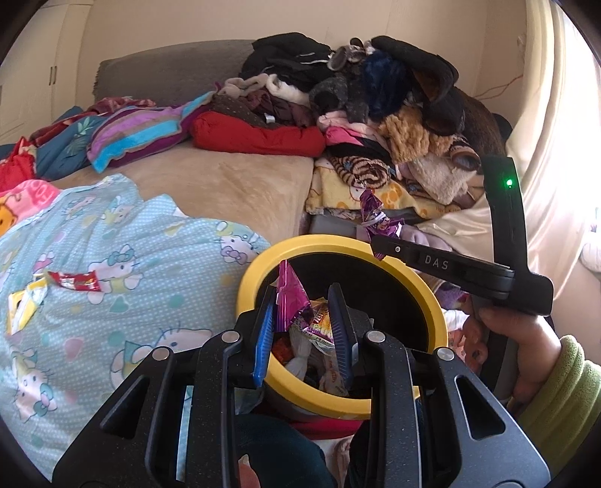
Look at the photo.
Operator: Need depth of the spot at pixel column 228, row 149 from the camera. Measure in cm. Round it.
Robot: 75
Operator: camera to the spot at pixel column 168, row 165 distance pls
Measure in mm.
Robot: 592
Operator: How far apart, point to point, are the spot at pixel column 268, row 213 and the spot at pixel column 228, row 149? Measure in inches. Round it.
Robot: 16
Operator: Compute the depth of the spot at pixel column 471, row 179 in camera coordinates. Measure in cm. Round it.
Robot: 68
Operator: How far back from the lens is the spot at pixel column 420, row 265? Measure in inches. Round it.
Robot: 6
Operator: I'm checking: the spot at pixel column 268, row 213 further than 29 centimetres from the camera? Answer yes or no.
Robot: yes
